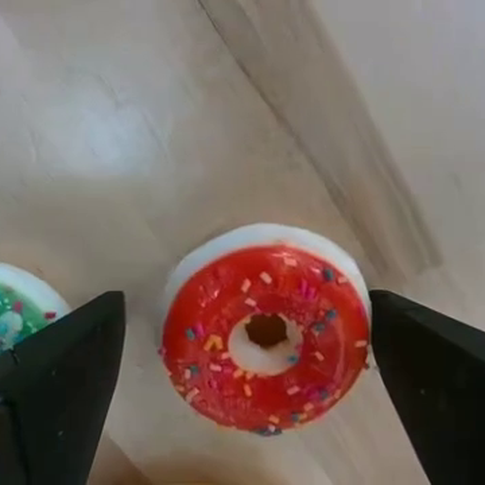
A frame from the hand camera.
Operator: Do you know how wide the red-frosted donut is? Answer in inches.
Robot: 1.6
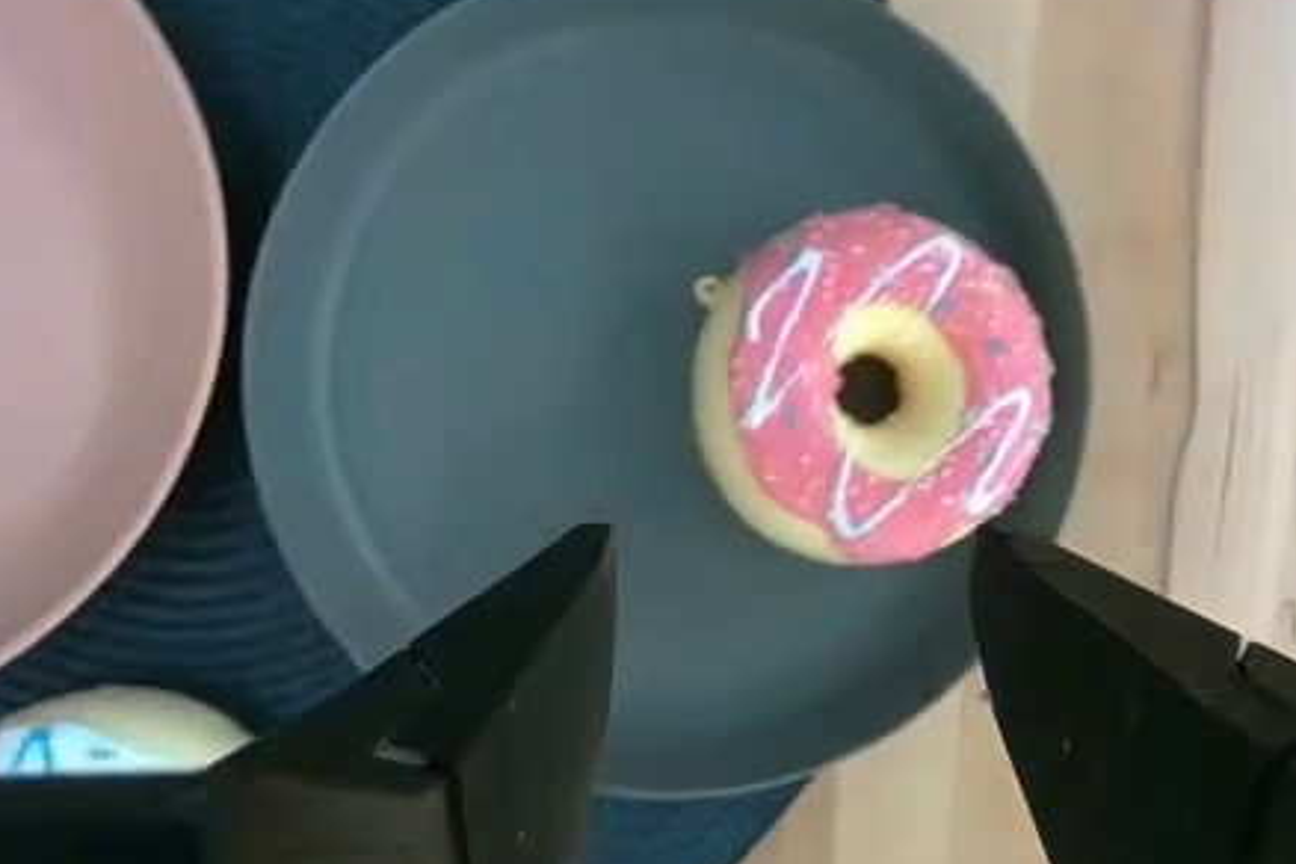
Operator: Do you know how wide the pink-frosted donut is? Answer in inches.
Robot: 3.2
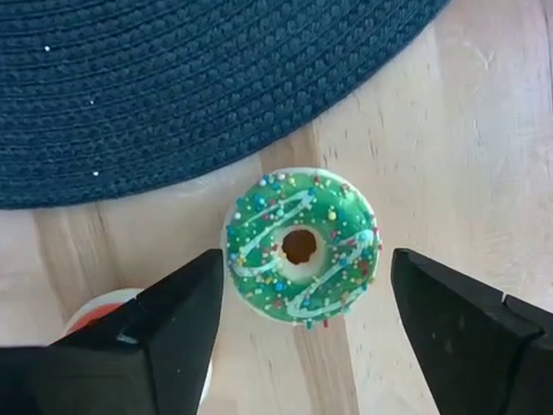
Operator: Do you know how wide the green donut is? Answer in inches.
Robot: 1.8
